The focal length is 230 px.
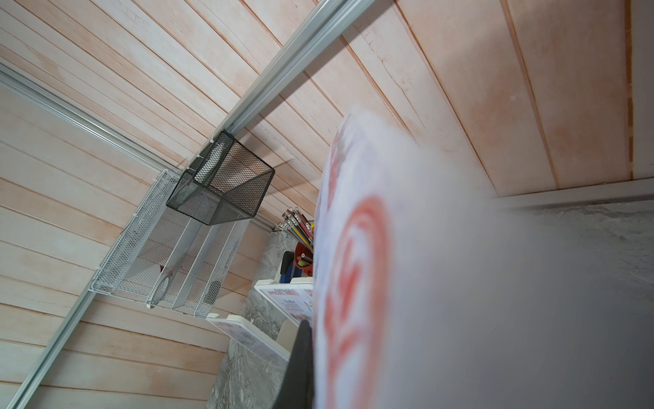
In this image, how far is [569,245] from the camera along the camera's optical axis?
0.295 metres

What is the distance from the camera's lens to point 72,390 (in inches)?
23.51

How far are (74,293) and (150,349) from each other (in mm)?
253

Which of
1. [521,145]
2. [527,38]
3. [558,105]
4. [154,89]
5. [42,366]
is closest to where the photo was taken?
[527,38]

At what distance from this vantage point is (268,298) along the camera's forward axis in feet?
1.371

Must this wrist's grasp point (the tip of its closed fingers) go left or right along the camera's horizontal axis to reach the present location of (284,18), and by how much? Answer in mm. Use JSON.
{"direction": "left", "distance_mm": 36}

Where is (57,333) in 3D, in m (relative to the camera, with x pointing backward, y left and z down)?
(-0.583, 0.657, 0.314)

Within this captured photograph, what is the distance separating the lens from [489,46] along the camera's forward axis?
0.235 m

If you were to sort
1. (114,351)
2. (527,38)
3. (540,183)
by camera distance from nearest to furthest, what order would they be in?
(527,38) → (540,183) → (114,351)

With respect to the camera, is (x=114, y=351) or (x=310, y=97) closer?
(x=310, y=97)

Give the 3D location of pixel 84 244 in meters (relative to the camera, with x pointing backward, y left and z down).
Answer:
(-0.641, 0.644, 0.113)

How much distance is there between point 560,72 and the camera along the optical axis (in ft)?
0.766

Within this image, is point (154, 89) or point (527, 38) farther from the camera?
point (154, 89)

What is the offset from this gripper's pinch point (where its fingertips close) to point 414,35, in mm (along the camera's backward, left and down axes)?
(-156, -110, -222)

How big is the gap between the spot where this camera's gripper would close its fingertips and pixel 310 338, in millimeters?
17

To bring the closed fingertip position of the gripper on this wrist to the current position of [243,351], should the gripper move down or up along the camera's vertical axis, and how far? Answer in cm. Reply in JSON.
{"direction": "down", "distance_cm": 39.6}

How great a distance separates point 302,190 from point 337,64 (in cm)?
36.3

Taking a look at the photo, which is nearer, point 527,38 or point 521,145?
point 527,38

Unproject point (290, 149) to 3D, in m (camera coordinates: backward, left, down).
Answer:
(-0.500, 0.051, -0.107)

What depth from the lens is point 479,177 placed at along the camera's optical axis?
382 millimetres

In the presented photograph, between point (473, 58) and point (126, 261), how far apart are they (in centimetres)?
84.6

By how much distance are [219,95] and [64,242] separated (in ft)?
1.987

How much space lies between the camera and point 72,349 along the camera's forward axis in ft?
1.983

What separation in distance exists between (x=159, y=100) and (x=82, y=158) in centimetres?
37.2

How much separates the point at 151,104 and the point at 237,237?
44.2 cm

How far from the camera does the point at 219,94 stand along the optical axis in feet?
1.409

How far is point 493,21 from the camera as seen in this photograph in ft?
0.719
